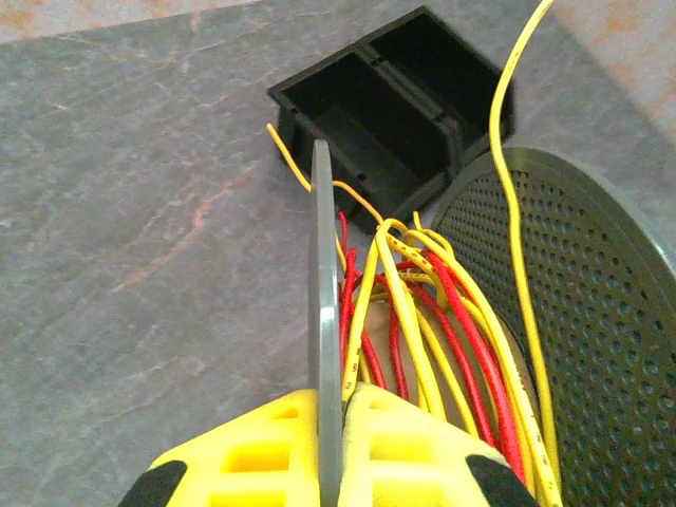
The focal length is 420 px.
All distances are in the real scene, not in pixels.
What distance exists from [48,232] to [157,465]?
15.24 inches

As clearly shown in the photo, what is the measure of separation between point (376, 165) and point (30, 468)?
40.8 cm

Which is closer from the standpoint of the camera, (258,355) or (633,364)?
(633,364)

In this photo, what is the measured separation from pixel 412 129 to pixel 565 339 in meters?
0.364

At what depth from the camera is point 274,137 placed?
1.446ft

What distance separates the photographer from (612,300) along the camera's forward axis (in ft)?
0.307

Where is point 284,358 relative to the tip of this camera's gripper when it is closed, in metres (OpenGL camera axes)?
(-0.044, -0.057, -0.272)

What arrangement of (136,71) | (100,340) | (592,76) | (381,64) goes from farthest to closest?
(592,76) > (136,71) > (381,64) > (100,340)

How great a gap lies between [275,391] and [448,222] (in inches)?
9.46

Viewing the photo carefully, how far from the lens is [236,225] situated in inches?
16.09

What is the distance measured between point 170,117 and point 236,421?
1.442 ft

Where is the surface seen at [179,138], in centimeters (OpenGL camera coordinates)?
(-16.2, 12.2, -43.6)

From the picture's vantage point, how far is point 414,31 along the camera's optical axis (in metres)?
0.489

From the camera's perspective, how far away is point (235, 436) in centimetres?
7.0

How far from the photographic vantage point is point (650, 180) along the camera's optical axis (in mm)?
554

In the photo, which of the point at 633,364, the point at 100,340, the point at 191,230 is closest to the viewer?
the point at 633,364

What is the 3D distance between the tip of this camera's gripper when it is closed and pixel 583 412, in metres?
0.061

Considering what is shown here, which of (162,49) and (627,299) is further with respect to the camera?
(162,49)

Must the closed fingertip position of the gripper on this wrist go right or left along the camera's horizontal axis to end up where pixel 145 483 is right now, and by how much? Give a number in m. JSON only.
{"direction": "left", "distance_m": 0.028}

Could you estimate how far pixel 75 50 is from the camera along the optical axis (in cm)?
45.6

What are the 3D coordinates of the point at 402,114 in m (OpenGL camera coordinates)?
(0.073, 0.146, -0.433)

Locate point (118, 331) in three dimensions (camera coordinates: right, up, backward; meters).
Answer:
(-0.181, -0.065, -0.348)

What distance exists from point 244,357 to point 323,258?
0.308 metres

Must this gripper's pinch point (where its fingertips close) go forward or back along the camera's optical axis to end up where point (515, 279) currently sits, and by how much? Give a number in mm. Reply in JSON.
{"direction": "forward", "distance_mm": 36}

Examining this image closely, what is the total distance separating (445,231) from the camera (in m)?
0.182

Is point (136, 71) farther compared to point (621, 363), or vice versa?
point (136, 71)

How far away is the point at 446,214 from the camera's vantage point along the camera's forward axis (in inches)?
7.11
